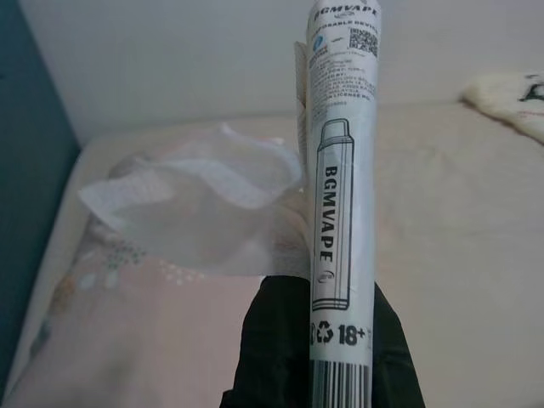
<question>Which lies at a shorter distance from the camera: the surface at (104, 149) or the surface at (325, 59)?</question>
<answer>the surface at (325, 59)</answer>
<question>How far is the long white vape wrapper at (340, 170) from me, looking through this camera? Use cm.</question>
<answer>roughly 7.3 centimetres</answer>
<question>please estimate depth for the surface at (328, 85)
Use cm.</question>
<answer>roughly 8.7 centimetres</answer>
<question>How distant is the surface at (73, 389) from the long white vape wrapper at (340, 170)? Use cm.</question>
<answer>roughly 35.9 centimetres</answer>
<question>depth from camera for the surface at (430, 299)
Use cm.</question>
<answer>roughly 54.9 centimetres</answer>
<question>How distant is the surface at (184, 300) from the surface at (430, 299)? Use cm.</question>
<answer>roughly 38.9 centimetres</answer>
